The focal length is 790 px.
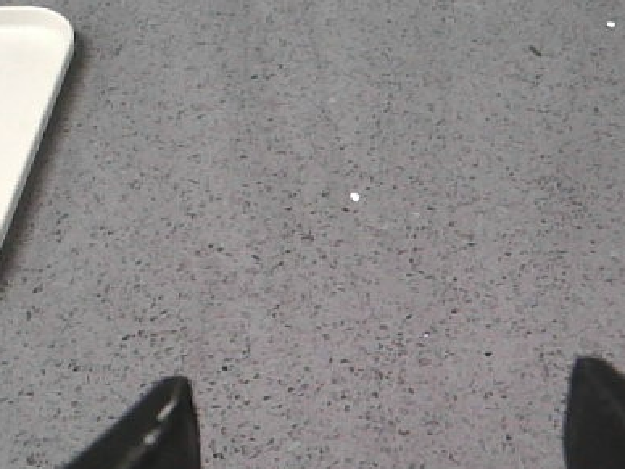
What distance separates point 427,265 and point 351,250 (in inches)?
1.39

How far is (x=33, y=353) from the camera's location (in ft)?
1.116

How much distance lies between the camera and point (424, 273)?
13.90 inches

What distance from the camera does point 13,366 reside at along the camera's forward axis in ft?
1.105

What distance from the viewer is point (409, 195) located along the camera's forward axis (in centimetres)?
38.4

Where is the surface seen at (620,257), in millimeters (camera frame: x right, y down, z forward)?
(140, 10, 352)

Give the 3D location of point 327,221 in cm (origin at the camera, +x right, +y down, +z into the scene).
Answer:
(0.7, -0.6, 37.6)

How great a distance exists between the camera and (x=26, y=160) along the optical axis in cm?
39.7

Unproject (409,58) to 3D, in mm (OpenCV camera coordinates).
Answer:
(56, -101, 453)

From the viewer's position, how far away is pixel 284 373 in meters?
0.326

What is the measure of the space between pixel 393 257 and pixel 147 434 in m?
0.271

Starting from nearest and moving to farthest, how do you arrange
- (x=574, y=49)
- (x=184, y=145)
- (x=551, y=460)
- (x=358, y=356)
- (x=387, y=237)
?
(x=551, y=460) → (x=358, y=356) → (x=387, y=237) → (x=184, y=145) → (x=574, y=49)

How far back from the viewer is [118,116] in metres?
0.433

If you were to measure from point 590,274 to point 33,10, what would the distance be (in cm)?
34.7

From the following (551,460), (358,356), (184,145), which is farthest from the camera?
(184,145)

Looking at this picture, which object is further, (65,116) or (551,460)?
(65,116)

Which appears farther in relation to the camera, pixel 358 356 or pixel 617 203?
pixel 617 203

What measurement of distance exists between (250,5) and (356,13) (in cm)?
6.7

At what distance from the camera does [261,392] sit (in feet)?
1.054

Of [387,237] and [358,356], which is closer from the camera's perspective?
[358,356]

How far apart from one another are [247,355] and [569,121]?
0.212 metres

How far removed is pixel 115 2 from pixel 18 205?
0.170 metres

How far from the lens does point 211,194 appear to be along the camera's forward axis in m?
0.392
